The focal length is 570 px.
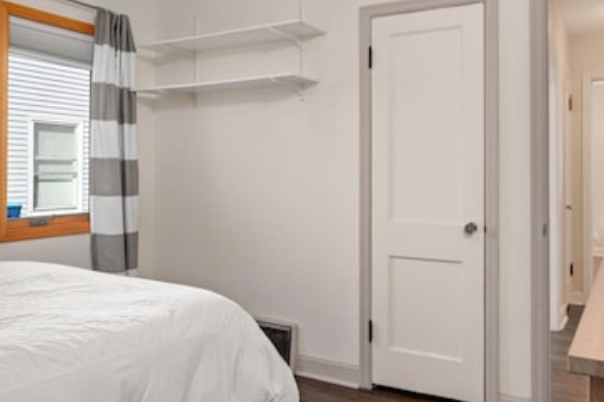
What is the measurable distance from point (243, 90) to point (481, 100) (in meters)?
1.54

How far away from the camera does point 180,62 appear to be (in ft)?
13.0

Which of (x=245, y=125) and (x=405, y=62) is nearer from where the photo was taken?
(x=405, y=62)

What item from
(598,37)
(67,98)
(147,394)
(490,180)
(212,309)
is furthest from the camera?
(598,37)

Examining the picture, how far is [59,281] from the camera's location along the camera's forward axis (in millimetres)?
2183

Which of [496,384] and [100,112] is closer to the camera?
[496,384]

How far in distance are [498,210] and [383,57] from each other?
3.42 ft

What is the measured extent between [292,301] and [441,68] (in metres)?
1.64

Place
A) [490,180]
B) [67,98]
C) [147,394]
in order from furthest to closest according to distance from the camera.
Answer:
[67,98], [490,180], [147,394]

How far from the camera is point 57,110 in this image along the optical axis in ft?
11.4

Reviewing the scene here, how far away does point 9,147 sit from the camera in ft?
10.5

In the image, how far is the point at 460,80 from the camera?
9.68 ft

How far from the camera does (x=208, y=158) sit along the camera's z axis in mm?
3848

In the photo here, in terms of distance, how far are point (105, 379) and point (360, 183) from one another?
2.03 metres

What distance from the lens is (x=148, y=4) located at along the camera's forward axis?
13.2 feet

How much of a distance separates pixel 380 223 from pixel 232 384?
1.58 meters

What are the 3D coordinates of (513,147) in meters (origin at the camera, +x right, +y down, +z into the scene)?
(1.05, -0.27, 2.82)

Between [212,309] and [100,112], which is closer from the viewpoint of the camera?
[212,309]

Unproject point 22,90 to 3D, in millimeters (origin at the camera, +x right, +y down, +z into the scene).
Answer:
(-1602, -637, 3270)

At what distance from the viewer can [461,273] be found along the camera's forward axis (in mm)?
2993

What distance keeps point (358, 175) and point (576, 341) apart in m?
2.48

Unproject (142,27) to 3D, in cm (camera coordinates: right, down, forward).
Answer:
(-112, -123, 398)

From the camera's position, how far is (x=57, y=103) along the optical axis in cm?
347
